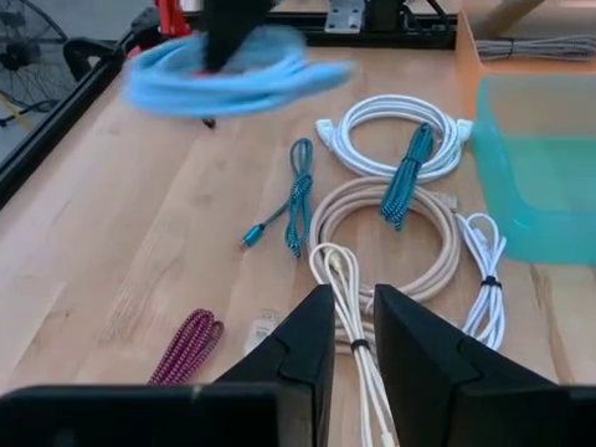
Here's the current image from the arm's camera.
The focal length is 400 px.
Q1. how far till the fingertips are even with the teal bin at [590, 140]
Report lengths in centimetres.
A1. 33.0 cm

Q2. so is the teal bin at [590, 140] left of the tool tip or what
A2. No

